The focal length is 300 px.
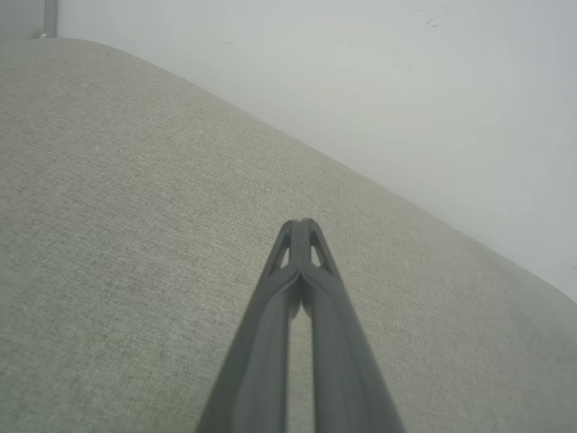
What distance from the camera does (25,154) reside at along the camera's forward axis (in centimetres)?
22.7

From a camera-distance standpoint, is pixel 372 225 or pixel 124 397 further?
pixel 372 225

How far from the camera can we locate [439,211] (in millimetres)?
708

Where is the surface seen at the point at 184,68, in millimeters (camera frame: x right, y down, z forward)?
(-220, -312, 627)

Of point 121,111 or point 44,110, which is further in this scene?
point 121,111

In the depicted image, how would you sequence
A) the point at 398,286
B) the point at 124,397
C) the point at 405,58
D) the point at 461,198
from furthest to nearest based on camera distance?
the point at 461,198, the point at 405,58, the point at 398,286, the point at 124,397

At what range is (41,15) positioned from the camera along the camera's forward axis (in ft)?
1.915

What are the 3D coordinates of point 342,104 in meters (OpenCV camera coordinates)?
(0.115, -0.237, 0.609)

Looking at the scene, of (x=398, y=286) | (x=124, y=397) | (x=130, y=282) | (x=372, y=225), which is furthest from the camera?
(x=372, y=225)

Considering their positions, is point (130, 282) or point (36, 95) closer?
point (130, 282)

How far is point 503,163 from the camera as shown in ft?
2.011

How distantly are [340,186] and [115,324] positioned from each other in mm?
305

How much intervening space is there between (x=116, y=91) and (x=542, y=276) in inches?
41.88

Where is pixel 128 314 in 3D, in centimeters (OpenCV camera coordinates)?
(-9.5, 5.8, 18.3)

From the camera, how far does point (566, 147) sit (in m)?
0.567

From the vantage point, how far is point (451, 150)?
61.9cm

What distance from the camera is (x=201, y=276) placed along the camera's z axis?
21.7 cm

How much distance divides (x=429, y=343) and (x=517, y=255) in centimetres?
68.7

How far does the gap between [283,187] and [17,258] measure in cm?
22.7

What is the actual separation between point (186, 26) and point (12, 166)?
49.9 centimetres

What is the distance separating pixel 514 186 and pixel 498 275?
1.072 feet

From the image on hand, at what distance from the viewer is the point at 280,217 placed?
0.296 m

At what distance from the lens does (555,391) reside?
0.296 meters
